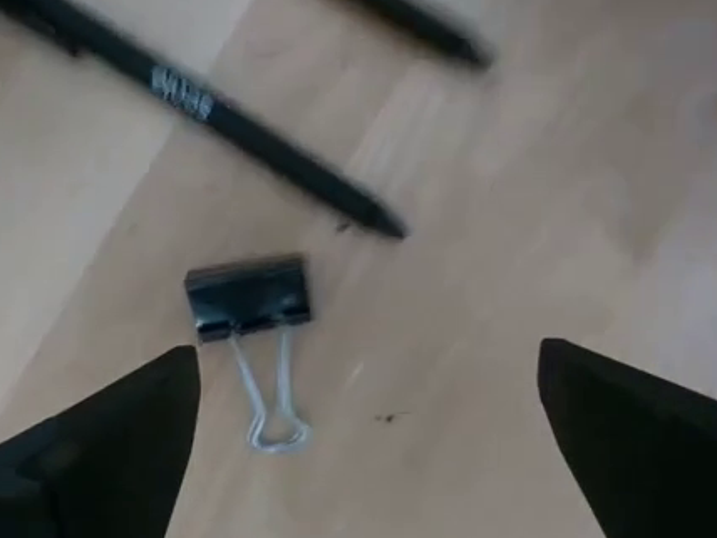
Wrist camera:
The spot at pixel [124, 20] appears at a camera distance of 14.4 cm.
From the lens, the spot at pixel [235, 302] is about 14.0 cm away.
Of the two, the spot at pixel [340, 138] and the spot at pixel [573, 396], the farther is the spot at pixel [340, 138].
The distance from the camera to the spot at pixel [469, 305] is 16.0 cm.
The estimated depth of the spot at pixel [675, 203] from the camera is 17.0 cm.
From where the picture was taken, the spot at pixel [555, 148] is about 16.4 cm away.
